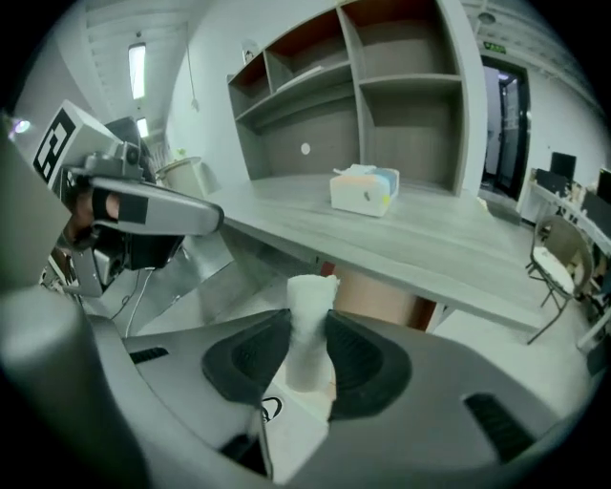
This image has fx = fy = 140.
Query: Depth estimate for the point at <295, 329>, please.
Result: The depth is 10.5 centimeters.
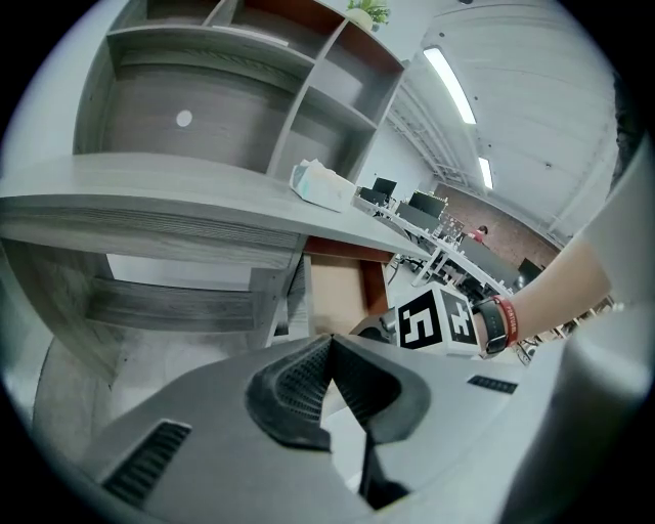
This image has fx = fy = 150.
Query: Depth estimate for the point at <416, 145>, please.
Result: The depth is 297.8 centimeters.
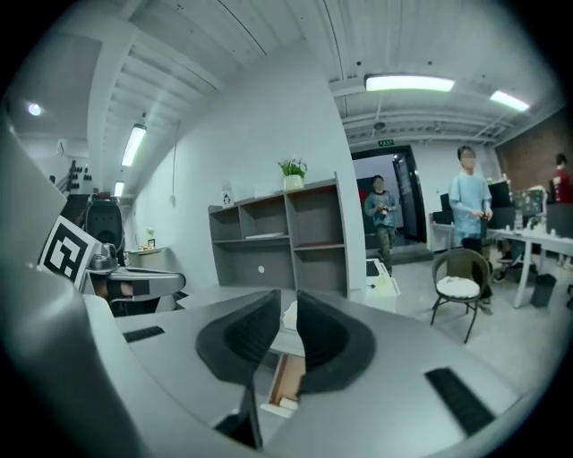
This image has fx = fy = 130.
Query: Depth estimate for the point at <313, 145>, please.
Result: The depth is 69.6 centimeters.
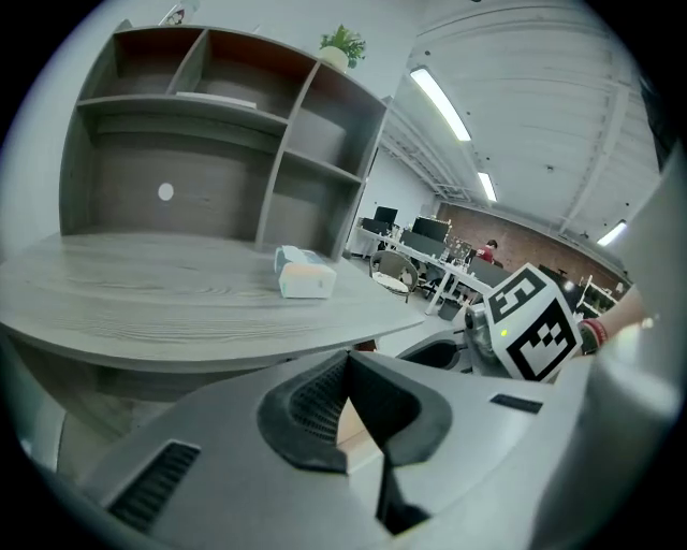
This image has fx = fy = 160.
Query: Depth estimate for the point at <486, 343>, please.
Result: The depth is 11.5 centimeters.
